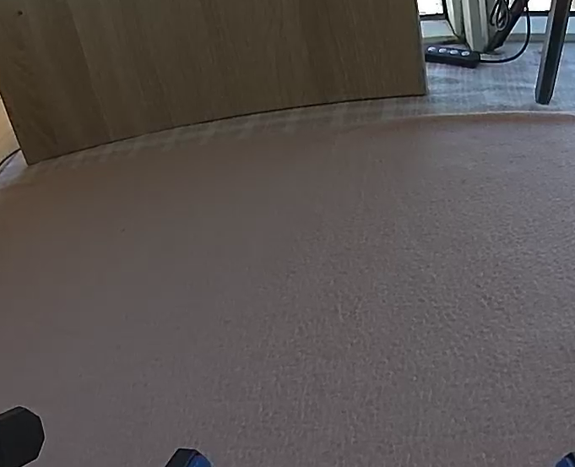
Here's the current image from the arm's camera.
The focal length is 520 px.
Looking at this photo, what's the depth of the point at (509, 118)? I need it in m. 0.421
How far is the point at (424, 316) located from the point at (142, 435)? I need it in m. 0.187
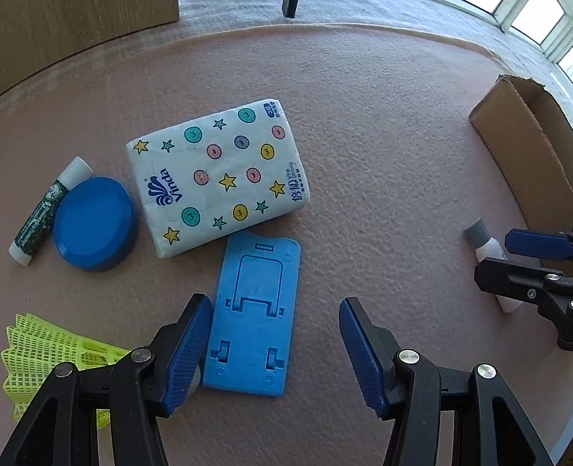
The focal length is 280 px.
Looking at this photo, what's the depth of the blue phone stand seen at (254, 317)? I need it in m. 0.123
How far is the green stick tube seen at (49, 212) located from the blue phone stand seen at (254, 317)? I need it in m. 0.124
